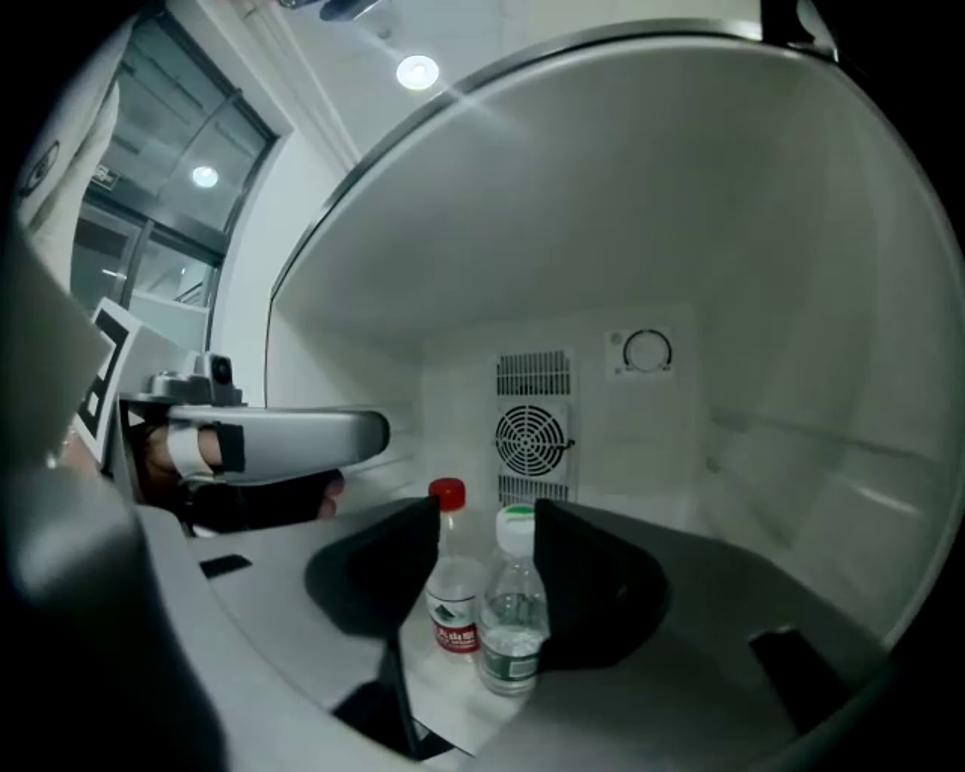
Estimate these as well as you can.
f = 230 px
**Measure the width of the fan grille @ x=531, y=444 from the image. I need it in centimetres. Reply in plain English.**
The width of the fan grille @ x=531, y=444 is 8.0 centimetres.

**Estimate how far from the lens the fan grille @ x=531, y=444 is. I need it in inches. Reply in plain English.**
From the lens, the fan grille @ x=531, y=444 is about 9.4 inches away.

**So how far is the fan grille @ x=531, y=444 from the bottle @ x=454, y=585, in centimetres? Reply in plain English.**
The Euclidean distance from the fan grille @ x=531, y=444 to the bottle @ x=454, y=585 measures 15.9 centimetres.

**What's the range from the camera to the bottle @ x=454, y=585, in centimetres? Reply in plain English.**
Relative to the camera, the bottle @ x=454, y=585 sits at a depth of 16.4 centimetres.

